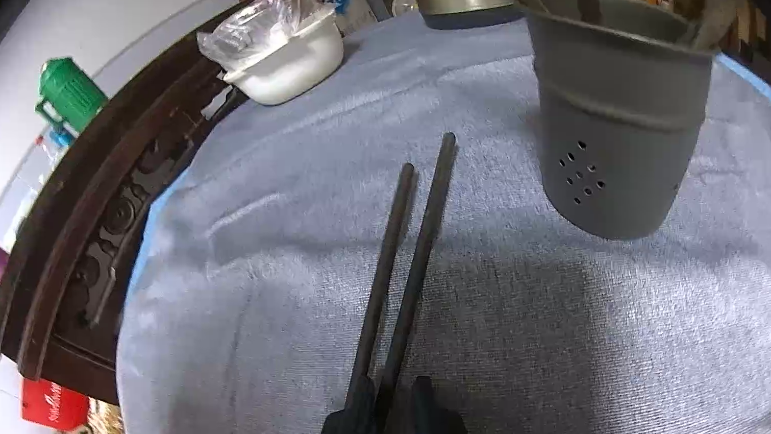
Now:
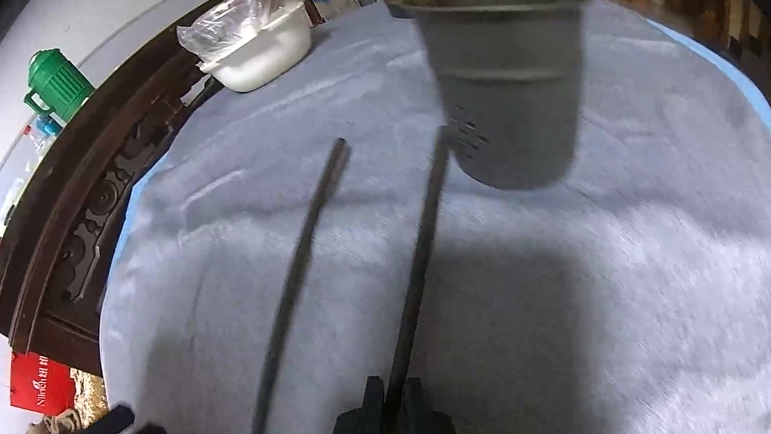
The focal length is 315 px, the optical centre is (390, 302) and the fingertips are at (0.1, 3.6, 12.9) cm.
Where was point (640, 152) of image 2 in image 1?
[719, 193]
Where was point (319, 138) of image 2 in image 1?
[373, 160]
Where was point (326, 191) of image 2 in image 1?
[400, 228]
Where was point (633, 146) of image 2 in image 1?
[713, 187]
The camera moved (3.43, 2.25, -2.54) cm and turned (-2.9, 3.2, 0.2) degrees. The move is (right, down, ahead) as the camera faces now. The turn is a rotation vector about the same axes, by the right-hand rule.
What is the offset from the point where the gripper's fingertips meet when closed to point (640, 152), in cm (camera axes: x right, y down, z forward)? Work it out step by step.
Match in image 1: (719, 193)
Lens distortion: too large to triangulate
Depth: about 13.0 cm
Right of the camera: about 15.4 cm
Down from the camera: about -9.3 cm
From the fingertips = (right, down, depth) - fingertips = (15.4, -9.3, 13.0) - (0.1, 3.6, 12.9) = (15.3, -12.9, 0.1) cm
If I closed now, would that point be between the fingertips? no
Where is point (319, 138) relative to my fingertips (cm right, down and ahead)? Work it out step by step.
Match in image 1: (373, 160)
Lens distortion: too large to triangulate
Depth: about 22.4 cm
Right of the camera: about -5.7 cm
Down from the camera: about -13.2 cm
From the fingertips = (right, down, depth) - fingertips = (-5.7, -13.2, 22.4) - (0.1, 3.6, 12.9) = (-5.8, -16.8, 9.5) cm
If I closed now, would that point be between the fingertips? no
